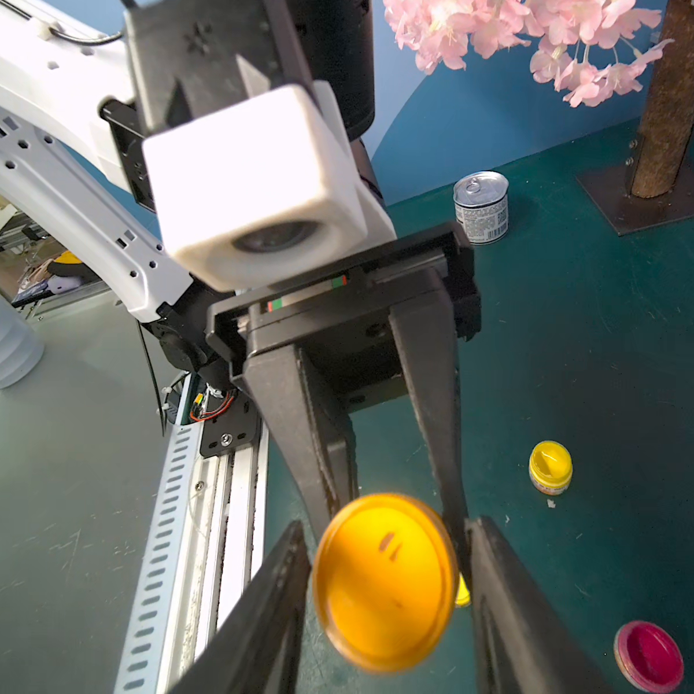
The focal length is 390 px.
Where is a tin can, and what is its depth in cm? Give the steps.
Pixel: (482, 189)
Opposite edges: (480, 172), (480, 244)
Size in the image = 244 - 172 = 72 px
True size ≈ 9.9 cm
Depth = focal length × true size / size in the image = 390 × 9.9 / 72 = 53.6 cm
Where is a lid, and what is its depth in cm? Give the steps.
Pixel: (386, 560)
Opposite edges: (313, 575), (455, 590)
Size in the image = √((455 - 313)² + (590 - 575)²) = 143 px
True size ≈ 3.2 cm
Depth = focal length × true size / size in the image = 390 × 3.2 / 143 = 8.7 cm
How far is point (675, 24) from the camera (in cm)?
39.8
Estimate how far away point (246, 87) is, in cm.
6.6
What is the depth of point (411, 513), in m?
0.091
